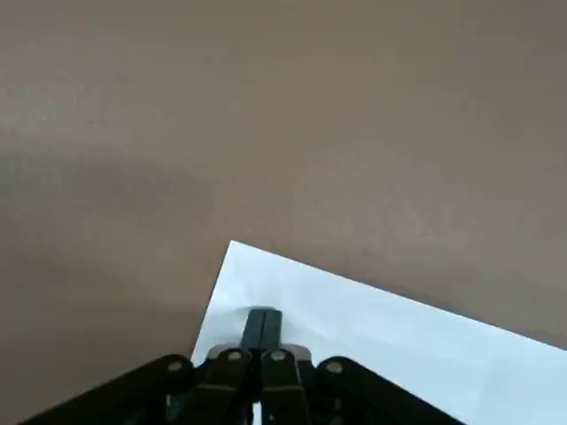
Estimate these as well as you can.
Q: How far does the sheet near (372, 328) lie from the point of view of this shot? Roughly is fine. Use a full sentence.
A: The distance between the lens and the sheet near (372, 328) is 16 centimeters.
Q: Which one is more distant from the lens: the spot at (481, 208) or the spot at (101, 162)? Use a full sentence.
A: From the camera's viewpoint, the farther of the spot at (481, 208) and the spot at (101, 162) is the spot at (481, 208).
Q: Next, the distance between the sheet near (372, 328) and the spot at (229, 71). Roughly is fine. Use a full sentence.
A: A straight line from the sheet near (372, 328) to the spot at (229, 71) would be 13 centimeters long.
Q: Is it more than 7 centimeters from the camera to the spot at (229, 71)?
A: Yep.
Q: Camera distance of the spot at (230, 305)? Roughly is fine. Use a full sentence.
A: Along the camera's viewing axis, the spot at (230, 305) is 15 centimeters out.
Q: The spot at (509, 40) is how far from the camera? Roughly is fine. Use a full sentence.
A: The camera sees the spot at (509, 40) at a depth of 17 centimeters.
